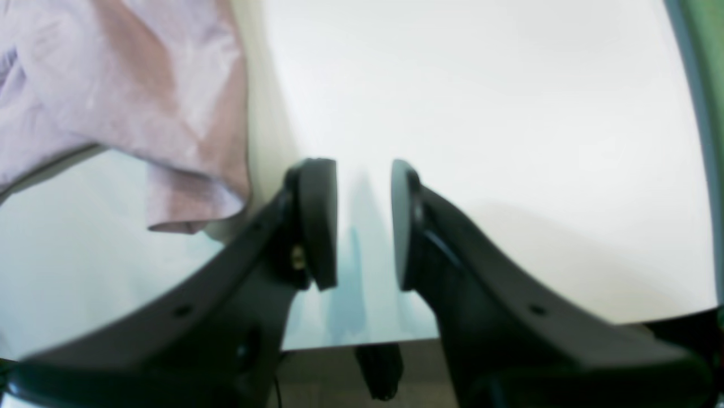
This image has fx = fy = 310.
- the spot at pixel (716, 307) depth from viewpoint: 0.124 meters.
- the spot at pixel (122, 117)-the spot at pixel (567, 220) closer to camera: The spot at pixel (567, 220).
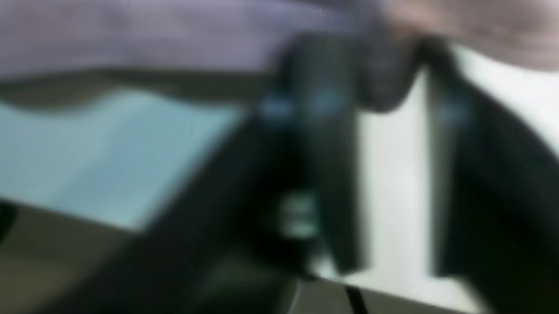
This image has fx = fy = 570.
- the spot at pixel (70, 159) depth from viewpoint: 0.132 meters.
- the spot at pixel (216, 192)-the spot at pixel (377, 173) closer to camera: The spot at pixel (216, 192).
